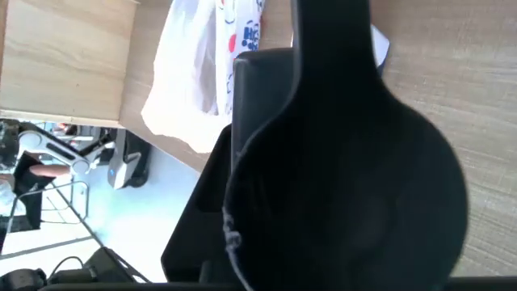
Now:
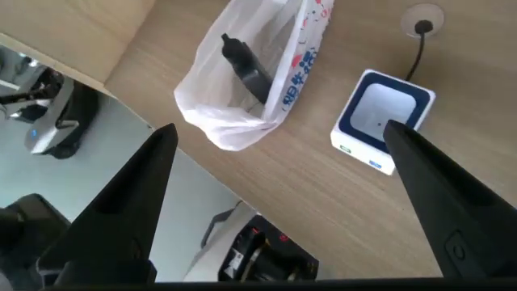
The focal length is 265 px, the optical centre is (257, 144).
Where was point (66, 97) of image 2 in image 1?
[123, 135]
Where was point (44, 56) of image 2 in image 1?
[60, 117]
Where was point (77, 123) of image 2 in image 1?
[139, 154]
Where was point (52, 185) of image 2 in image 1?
[140, 210]
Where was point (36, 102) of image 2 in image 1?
[105, 146]
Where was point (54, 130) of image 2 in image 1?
[124, 165]
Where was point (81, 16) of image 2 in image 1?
[75, 72]
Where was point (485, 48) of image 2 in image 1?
out of view
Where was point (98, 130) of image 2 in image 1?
[157, 155]
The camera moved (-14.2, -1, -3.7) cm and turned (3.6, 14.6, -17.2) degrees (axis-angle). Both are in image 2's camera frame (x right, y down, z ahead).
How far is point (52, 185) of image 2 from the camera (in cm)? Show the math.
Match in image 1: (140, 210)
Lens distortion: small
With the camera's turn undone = (140, 210) rotated by (-3.6, -14.6, 17.2) degrees = (24, 185)
Parallax in x = 24 - 52 = -28 px
Pixels from centre = 24 - 257 = -233 px
Depth = (focal length × move right - pixels from centre × move ahead) / parallax = (265 × (-14.2) - (-233) × (-3.7)) / (-28) = (-3763 - 862.1) / (-28) = -4625.1 / (-28) = 165.2 cm
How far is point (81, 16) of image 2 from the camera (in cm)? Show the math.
Match in image 1: (75, 72)
Lens distortion: small
With the camera's turn undone = (75, 72) rotated by (-3.6, -14.6, 17.2) degrees = (-3, 3)
Parallax in x = -3 - 81 = -84 px
Pixels from centre = -3 - 257 = -260 px
Depth = (focal length × move right - pixels from centre × move ahead) / parallax = (265 × (-14.2) - (-260) × (-3.7)) / (-84) = (-3763 - 962) / (-84) = -4725 / (-84) = 56.2 cm
